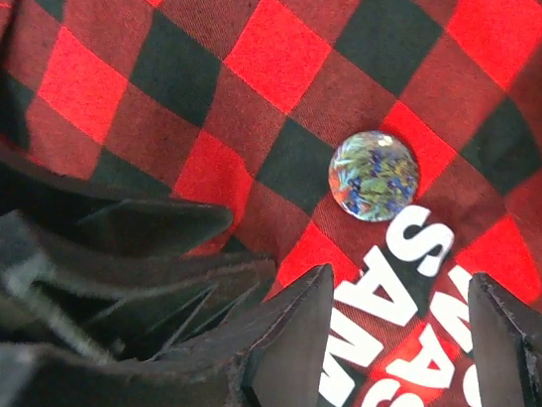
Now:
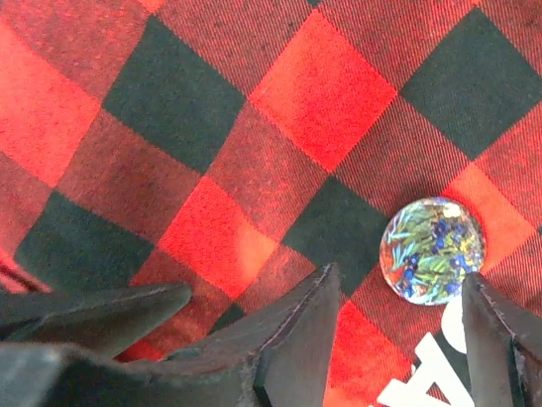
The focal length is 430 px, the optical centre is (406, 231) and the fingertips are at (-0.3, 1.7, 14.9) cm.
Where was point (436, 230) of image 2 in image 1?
[374, 156]
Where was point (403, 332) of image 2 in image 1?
[352, 243]
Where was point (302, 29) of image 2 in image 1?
[258, 7]
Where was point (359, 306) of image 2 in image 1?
[316, 222]
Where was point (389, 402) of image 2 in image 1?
[341, 299]
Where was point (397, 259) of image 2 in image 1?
[343, 182]
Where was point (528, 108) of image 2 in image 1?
[430, 47]
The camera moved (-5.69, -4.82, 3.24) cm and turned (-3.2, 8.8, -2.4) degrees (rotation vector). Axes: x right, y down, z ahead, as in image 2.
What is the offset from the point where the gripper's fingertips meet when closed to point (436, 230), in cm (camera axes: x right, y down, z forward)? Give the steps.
Match in image 1: (374, 156)
Lens distortion: small
Corrected for the turn = (374, 156) rotated by (3.2, -8.8, 2.4) degrees = (309, 126)
Shift in x = 309 - 436 = -127 px
Pixels from centre = 309 - 406 = -97 px
Depth = (focal length * move right - pixels from centre * move ahead) / shift = (430 * (-5.69) - (-97) * 3.24) / (-127) = (-2446.7 - (-314.28)) / (-127) = -2132.42 / (-127) = 16.8 cm
Right of the camera = (x - centre x) * depth / focal length = (436 - 406) * 16.8 / 430 = 1.2 cm
Down from the camera = (y - centre y) * depth / focal length = (230 - 231) * 16.8 / 430 = 0.0 cm
Offset = (right, down, depth) - fingertips = (1.2, 0.0, 16.8) - (-0.3, 1.7, 14.9) = (1.5, -1.7, 1.9) cm
Is that point where the fingertips would close? no
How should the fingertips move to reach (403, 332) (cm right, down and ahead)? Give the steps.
Match in image 1: (352, 243)
Lens distortion: small
Corrected for the turn = (352, 243) rotated by (3.2, -8.8, 2.4) degrees = (283, 215)
Shift in x = 283 - 403 = -120 px
Pixels from centre = 283 - 406 = -123 px
Depth = (focal length * move right - pixels from centre * move ahead) / shift = (430 * (-5.69) - (-123) * 3.24) / (-120) = (-2446.7 - (-398.52)) / (-120) = -2048.18 / (-120) = 17.1 cm
Right of the camera = (x - centre x) * depth / focal length = (403 - 406) * 17.1 / 430 = -0.1 cm
Down from the camera = (y - centre y) * depth / focal length = (332 - 231) * 17.1 / 430 = 4.0 cm
Offset = (right, down, depth) - fingertips = (-0.1, 4.0, 17.1) - (-0.3, 1.7, 14.9) = (0.2, 2.3, 2.2) cm
Is that point where the fingertips would close? no
